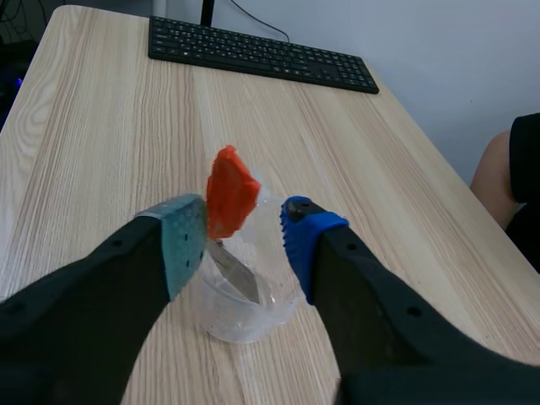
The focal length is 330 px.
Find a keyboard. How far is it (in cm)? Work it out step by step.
Position in the image: (261, 52)
Edges: (148, 35), (367, 70)
Size in the image = sqrt((367 - 148)^2 + (70 - 35)^2) = 222 px
Physical size ≈ 40.4 cm
Depth = focal length * physical size / size in the image = 330 * 40.4 / 222 = 60.1 cm
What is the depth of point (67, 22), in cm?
49.5
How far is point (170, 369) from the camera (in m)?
0.230
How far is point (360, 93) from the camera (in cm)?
61.1
